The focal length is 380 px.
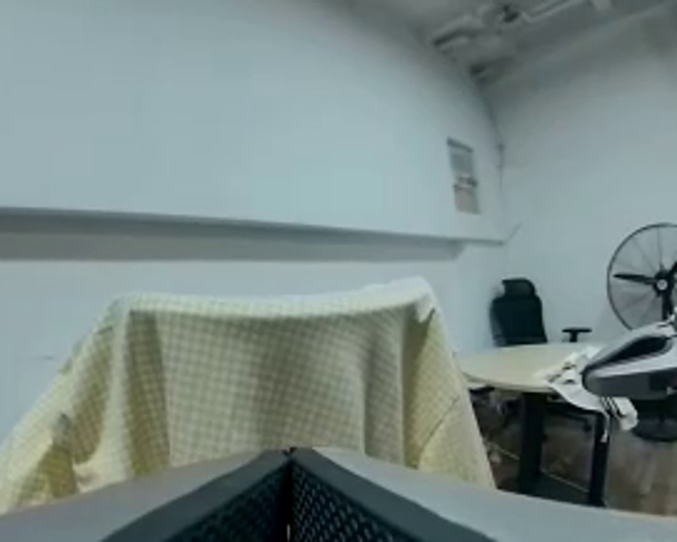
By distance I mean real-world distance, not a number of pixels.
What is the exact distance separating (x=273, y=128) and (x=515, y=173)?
8.062ft

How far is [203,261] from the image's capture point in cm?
152.7

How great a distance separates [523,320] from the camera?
9.889 feet

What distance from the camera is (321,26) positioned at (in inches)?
75.59

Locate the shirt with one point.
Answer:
[243, 378]

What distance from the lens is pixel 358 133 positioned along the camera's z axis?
2.060 m

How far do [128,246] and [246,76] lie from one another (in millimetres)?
932

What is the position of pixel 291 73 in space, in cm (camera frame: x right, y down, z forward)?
(-22.4, -99.8, 175.4)

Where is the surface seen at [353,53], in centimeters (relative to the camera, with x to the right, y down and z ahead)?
(11.3, -131.2, 209.2)

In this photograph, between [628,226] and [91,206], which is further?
[628,226]

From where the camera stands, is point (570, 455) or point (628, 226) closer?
point (570, 455)

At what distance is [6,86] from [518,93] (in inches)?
144.05

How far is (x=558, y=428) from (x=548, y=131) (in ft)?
7.832

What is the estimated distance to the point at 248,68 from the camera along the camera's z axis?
5.192 feet

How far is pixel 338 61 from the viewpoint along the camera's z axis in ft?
6.562

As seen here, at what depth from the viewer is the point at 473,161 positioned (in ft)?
9.853

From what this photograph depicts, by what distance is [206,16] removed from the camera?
143.1cm

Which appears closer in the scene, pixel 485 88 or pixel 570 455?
pixel 570 455
